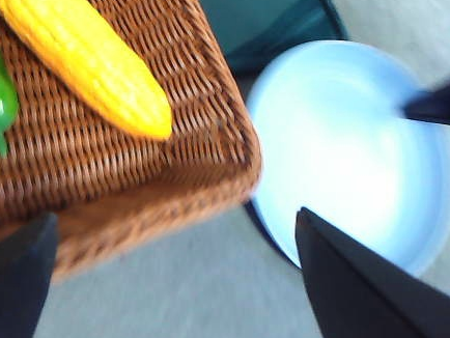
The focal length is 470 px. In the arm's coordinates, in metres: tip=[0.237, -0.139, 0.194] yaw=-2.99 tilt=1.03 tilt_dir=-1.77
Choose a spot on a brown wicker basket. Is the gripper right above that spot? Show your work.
Brown wicker basket: at (118, 189)
Spot straight below the gripper: (20, 325)
Offset right in the picture ≈ 0.046 m
Offset up in the picture ≈ 0.083 m
Picture right, in the arm's axes = (cos(yaw), sin(yaw)) = (cos(-2.99), sin(-2.99)) = (-0.989, -0.151)
Picture up, in the arm's axes = (-sin(yaw), cos(yaw)) = (0.151, -0.989)
Move = offset right · picture right + offset up · picture up = 0.046 · (-0.989, -0.151) + 0.083 · (0.151, -0.989) = (-0.033, -0.089) m
Goal = tip + move = (0.237, -0.139) + (-0.033, -0.089) = (0.204, -0.228) m
Distance to move = √((-0.033)² + (-0.089)²) = 0.095 m
Lined up (within 0.02 m)? 0.095 ≥ 0.02, so no
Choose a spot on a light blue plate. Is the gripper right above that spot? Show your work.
Light blue plate: at (343, 156)
Spot straight below the gripper: (20, 325)
Offset right in the picture ≈ 0.275 m
Offset up in the picture ≈ 0.165 m
Picture right, in the arm's axes = (cos(yaw), sin(yaw)) = (cos(-2.99), sin(-2.99)) = (-0.989, -0.151)
Picture up, in the arm's axes = (-sin(yaw), cos(yaw)) = (0.151, -0.989)
Move = offset right · picture right + offset up · picture up = 0.275 · (-0.989, -0.151) + 0.165 · (0.151, -0.989) = (-0.247, -0.205) m
Goal = tip + move = (0.237, -0.139) + (-0.247, -0.205) = (-0.010, -0.344) m
Distance to move = √((-0.247)² + (-0.205)²) = 0.321 m
Lined up (within 0.02 m)? 0.321 ≥ 0.02, so no
